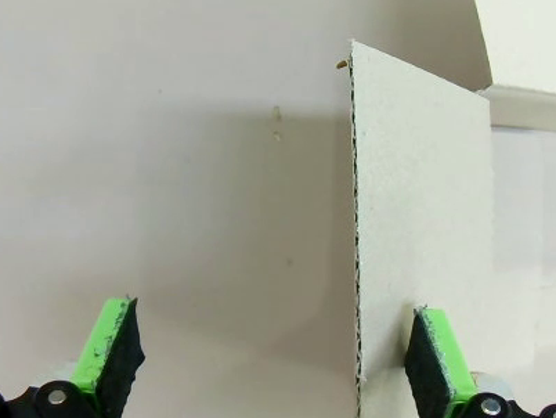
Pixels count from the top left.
<question>Is pixel (139, 33) set back farther from the camera than pixel (551, 211)?</question>
<answer>no</answer>
<question>distance pixel (551, 211) and pixel (129, 223)</question>
<answer>about 315 mm</answer>
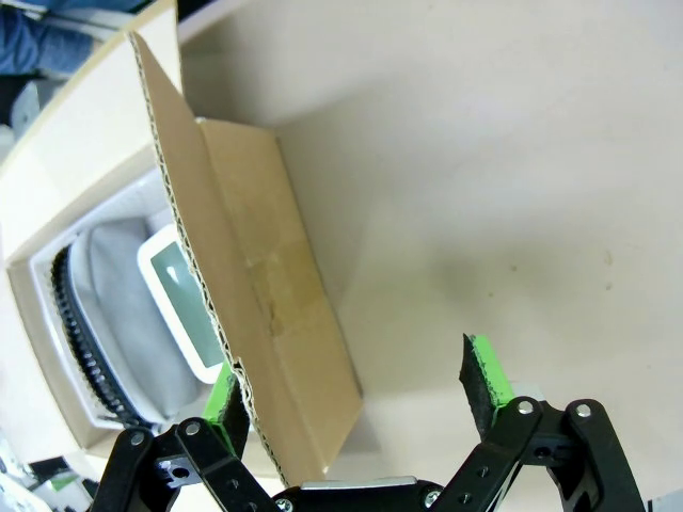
<question>Is pixel (555, 150) set back farther from the camera than pixel (485, 291)?</question>
<answer>no</answer>
<question>distance pixel (555, 150) and pixel (542, 257)</question>
<answer>about 79 mm</answer>
